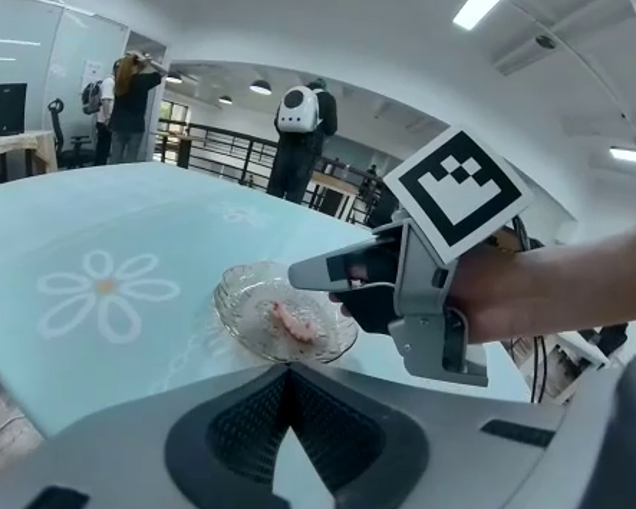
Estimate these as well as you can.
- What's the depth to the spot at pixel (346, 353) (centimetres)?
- 23.0cm.
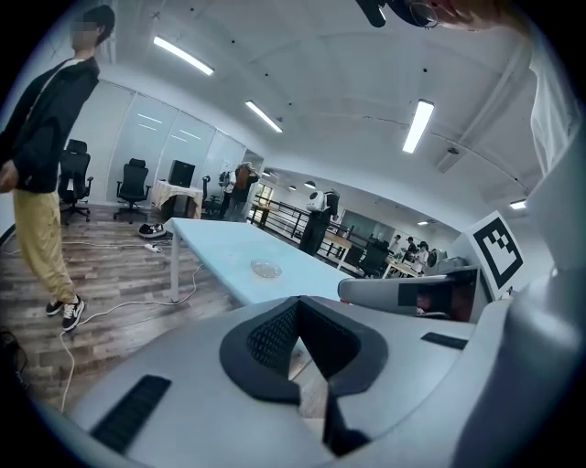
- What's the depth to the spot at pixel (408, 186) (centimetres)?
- 268.9cm.
